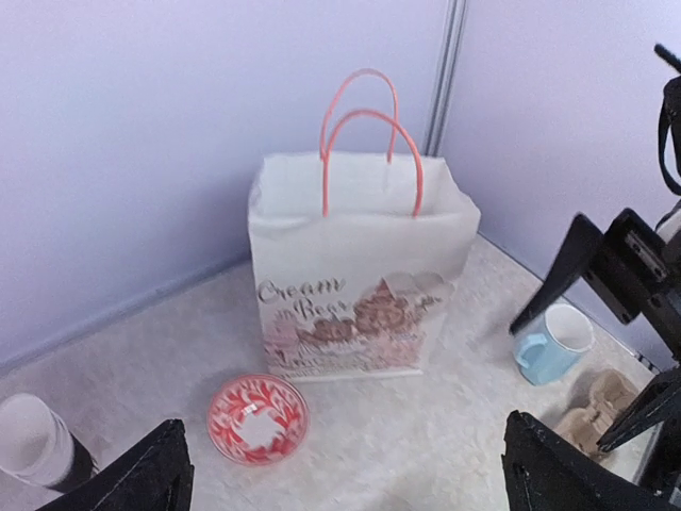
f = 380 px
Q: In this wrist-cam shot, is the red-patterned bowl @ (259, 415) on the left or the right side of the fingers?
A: left
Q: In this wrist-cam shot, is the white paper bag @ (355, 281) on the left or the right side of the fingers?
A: right
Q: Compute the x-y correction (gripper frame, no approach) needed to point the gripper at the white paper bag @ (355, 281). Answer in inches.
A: right 1 and down 4
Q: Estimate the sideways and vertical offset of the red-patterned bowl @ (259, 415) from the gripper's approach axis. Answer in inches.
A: left 4 and down 11
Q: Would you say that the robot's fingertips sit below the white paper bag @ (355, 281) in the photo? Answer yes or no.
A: yes
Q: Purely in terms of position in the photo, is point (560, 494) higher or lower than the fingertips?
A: lower
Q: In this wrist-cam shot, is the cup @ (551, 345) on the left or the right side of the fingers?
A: right
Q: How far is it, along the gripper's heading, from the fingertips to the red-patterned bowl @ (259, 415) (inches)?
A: 9
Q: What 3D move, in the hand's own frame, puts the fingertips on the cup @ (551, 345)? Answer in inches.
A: right 11, down 8 and forward 11
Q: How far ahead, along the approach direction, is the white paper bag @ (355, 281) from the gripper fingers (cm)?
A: 25
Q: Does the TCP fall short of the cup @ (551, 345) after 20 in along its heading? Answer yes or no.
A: no
